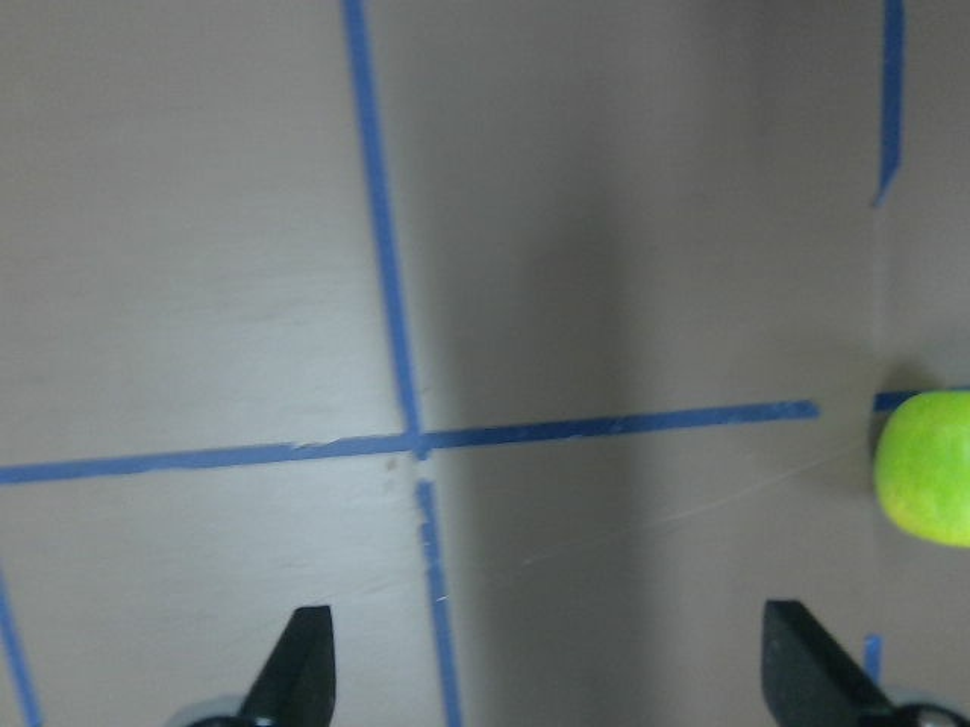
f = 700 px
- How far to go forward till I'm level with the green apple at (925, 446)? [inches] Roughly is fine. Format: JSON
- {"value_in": 6}
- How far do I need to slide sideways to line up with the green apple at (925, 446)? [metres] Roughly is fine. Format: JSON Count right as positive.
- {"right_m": 0.18}
